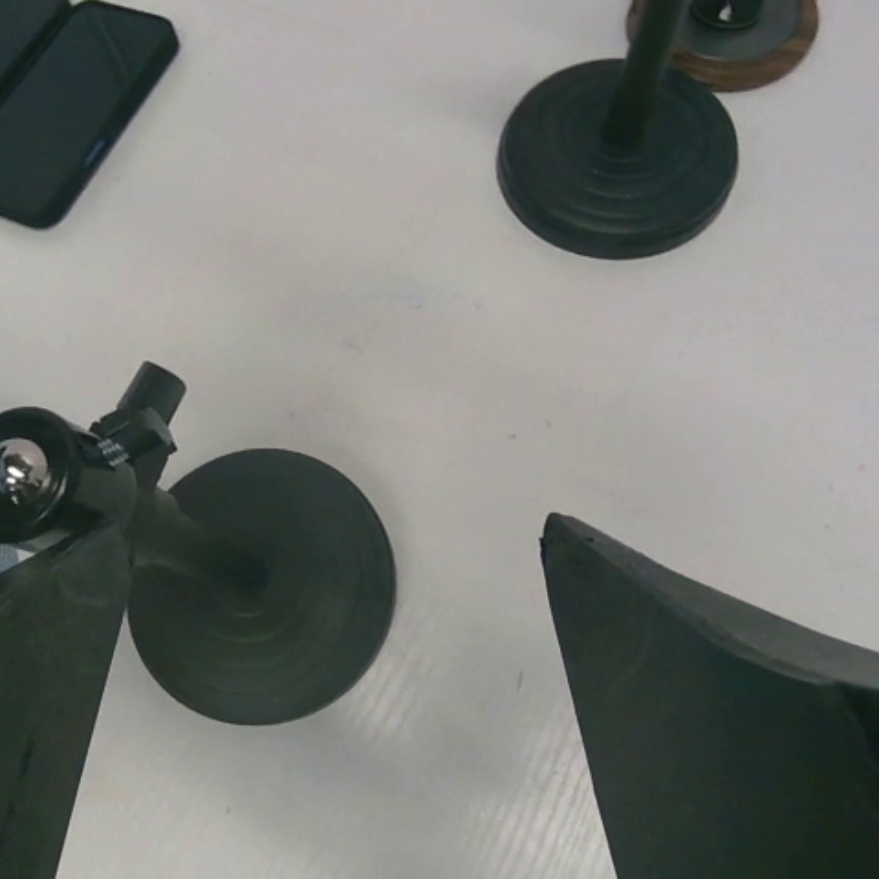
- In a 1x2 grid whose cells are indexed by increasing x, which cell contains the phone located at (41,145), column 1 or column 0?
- column 0
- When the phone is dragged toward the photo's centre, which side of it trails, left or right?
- left
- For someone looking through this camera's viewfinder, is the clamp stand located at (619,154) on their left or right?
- right
